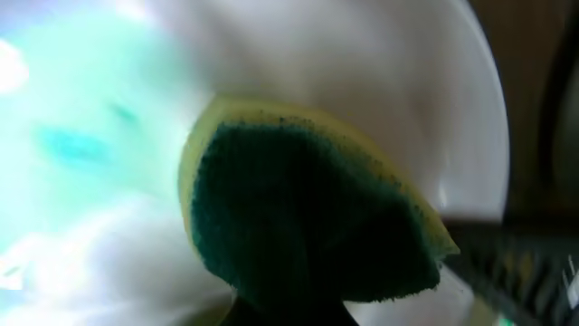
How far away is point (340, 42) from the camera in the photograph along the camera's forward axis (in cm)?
8.8

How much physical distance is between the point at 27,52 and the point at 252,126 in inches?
2.02

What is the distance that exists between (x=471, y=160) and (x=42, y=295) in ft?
0.533

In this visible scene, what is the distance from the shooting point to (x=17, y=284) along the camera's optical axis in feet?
0.238

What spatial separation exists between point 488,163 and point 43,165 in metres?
0.168

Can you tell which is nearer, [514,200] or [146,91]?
[146,91]

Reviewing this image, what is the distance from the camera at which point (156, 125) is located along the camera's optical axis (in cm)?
7.7

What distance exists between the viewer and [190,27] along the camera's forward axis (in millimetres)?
72

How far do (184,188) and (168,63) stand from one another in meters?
0.033

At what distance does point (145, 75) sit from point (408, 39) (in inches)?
3.26

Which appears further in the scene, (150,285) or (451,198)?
(451,198)

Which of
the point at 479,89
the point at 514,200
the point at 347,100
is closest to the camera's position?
the point at 347,100

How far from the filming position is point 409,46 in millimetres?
100

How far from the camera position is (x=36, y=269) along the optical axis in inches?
2.94

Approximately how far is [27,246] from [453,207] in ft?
0.500

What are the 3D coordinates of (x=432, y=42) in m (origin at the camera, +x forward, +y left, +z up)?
(0.102, -0.050, 0.043)

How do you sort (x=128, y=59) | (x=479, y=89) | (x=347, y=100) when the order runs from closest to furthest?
1. (x=128, y=59)
2. (x=347, y=100)
3. (x=479, y=89)

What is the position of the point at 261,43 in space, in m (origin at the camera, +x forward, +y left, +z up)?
(0.080, 0.008, 0.033)

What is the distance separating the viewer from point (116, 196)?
0.258 ft

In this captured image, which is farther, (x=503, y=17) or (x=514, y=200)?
(x=514, y=200)

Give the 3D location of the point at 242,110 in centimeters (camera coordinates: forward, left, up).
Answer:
(8.1, 1.3, 1.5)

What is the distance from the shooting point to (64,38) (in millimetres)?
63

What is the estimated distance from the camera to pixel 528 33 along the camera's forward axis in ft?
0.377
